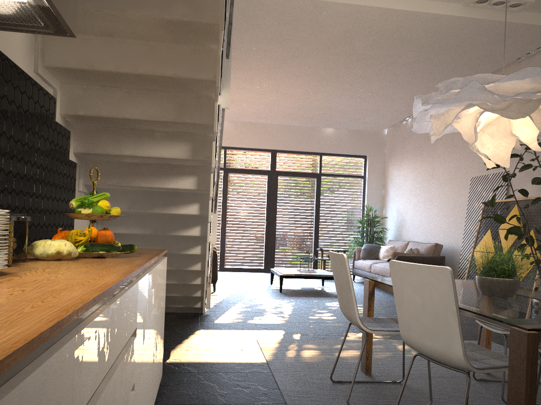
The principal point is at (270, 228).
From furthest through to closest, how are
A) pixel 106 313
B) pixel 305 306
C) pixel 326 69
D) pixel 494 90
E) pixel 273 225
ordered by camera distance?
pixel 273 225 → pixel 326 69 → pixel 305 306 → pixel 494 90 → pixel 106 313

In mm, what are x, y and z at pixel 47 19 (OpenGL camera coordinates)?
(-732, 688, -1537)

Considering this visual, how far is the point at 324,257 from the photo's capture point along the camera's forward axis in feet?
34.5

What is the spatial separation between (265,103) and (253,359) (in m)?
6.19

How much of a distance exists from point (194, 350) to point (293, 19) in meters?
3.75

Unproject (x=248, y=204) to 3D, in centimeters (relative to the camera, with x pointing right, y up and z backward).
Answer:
(-53, 55, -1102)

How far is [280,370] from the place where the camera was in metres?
3.45

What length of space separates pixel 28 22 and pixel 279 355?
3.00m

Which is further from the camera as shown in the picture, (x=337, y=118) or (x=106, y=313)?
(x=337, y=118)

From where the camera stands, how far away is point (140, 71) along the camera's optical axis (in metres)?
2.38

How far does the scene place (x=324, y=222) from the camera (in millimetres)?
11284

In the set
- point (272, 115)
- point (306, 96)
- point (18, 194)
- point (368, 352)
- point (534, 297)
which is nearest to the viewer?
point (18, 194)

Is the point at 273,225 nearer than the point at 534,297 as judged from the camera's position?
No

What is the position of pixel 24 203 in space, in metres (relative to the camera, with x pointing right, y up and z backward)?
(-1.14, 0.12, -2.16)

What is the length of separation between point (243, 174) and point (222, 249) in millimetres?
1828

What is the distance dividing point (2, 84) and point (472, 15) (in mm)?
4861

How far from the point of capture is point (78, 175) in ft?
10.3

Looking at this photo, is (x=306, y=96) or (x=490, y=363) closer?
(x=490, y=363)

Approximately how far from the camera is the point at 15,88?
6.60 ft

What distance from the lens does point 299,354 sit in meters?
3.91

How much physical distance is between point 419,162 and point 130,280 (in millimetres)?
8742

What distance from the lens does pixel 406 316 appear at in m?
2.34

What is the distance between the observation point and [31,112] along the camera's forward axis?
2.21 metres
